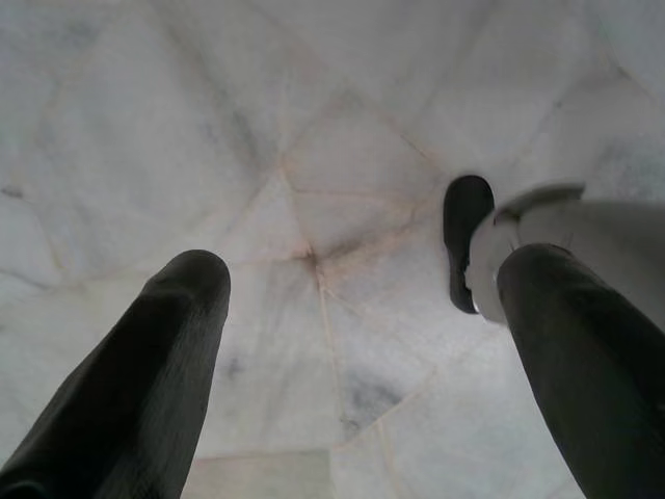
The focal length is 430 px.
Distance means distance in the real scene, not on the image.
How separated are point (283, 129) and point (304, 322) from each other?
272mm

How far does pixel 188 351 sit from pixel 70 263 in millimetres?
651

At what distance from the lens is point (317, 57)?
0.544 m

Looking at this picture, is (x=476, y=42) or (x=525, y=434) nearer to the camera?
(x=476, y=42)

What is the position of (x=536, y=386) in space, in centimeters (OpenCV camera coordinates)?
(4.2, 2.8, 8.7)

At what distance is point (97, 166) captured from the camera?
586 mm

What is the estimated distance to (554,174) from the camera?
0.561 m

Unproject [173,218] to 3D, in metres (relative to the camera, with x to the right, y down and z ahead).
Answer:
(-0.231, -0.043, 0.594)

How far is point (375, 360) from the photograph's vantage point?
61.3cm

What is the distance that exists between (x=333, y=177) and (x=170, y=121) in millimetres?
234

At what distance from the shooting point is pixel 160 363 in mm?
64

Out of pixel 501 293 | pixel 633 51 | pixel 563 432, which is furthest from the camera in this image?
pixel 633 51

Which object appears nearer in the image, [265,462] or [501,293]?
[501,293]

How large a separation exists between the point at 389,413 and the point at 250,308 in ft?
0.847

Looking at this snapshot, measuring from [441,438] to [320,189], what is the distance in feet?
1.345

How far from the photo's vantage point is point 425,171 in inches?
22.21

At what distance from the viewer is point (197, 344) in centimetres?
7.8

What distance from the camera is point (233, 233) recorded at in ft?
1.944

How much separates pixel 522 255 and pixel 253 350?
1.859 feet

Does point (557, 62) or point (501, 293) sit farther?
point (557, 62)

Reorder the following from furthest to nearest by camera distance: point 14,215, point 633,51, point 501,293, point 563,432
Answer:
point 14,215 → point 633,51 → point 501,293 → point 563,432

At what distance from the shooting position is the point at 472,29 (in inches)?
20.92

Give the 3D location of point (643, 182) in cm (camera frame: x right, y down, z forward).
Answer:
(41.5, -9.0, 56.2)
